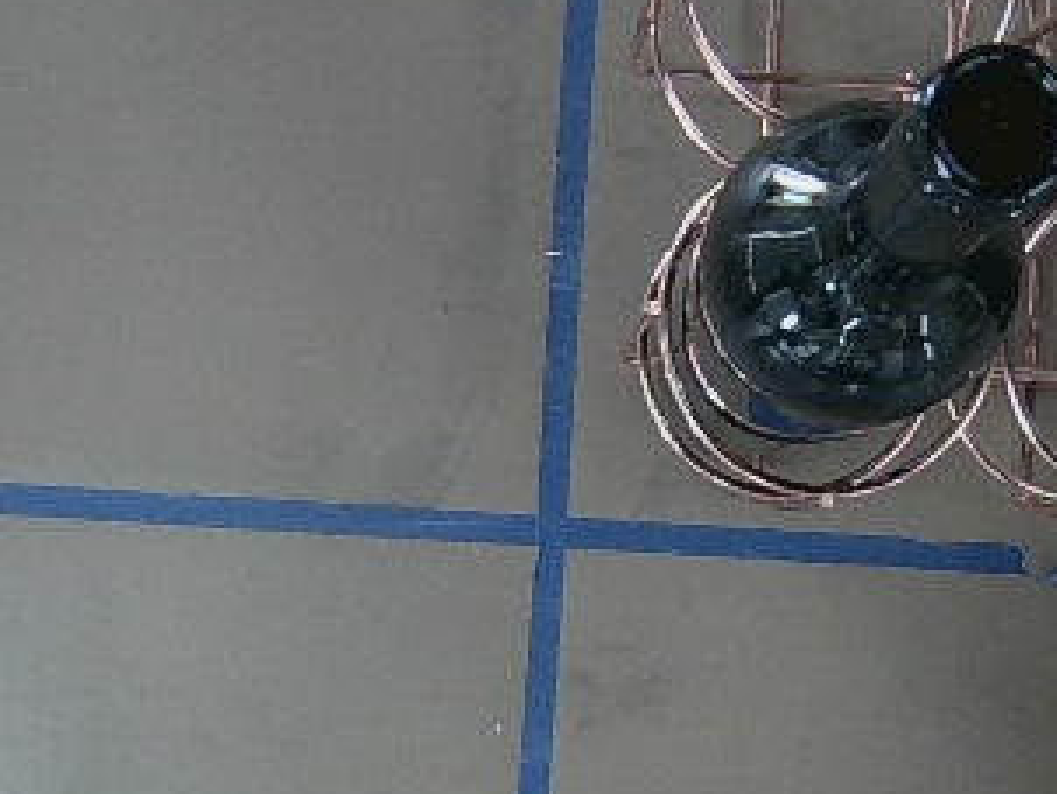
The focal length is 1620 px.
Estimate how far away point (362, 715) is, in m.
0.519
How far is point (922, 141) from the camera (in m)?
0.265
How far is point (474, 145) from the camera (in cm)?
50.5
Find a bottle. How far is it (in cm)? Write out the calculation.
Position in the image: (862, 232)
Edge pixels: (847, 103), (962, 389)
Span in pixels = √((962 − 847)² + (389 − 103)²) = 308 px
Physical span ≈ 6.6 cm
Depth = focal length × physical span / span in pixels = 1620 × 6.6 / 308 = 34.7 cm
